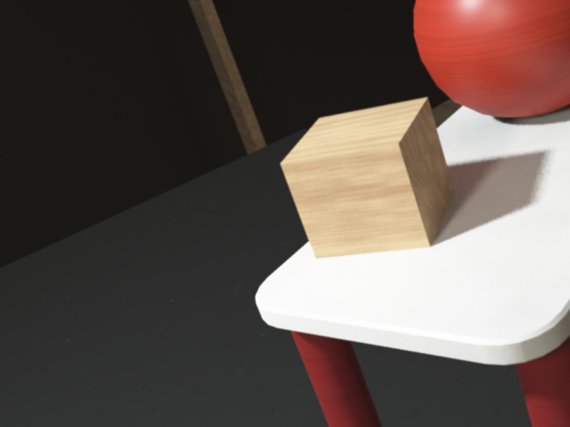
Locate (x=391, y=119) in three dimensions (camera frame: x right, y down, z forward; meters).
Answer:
(0.034, -0.030, 0.266)

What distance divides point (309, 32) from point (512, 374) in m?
2.843

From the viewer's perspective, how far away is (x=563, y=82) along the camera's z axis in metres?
0.294

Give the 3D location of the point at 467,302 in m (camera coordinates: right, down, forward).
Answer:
(0.049, 0.024, 0.225)

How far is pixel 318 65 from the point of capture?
3331mm

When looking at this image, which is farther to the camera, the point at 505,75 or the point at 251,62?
the point at 251,62

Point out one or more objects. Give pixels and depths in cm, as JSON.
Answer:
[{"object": "block", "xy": [370, 180], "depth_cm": 25.5}]

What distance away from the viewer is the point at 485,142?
318 millimetres

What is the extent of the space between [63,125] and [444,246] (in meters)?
2.756

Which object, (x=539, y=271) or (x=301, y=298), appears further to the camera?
(x=301, y=298)

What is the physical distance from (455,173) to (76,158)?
2736 millimetres

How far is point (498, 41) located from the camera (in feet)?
0.940

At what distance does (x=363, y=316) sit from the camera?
23.6 centimetres

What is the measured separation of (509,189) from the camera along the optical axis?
27.6 cm

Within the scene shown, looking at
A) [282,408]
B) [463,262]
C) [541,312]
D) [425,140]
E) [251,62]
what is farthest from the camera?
[251,62]

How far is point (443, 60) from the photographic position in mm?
305

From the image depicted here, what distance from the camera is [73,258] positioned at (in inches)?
41.12

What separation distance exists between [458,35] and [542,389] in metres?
0.133
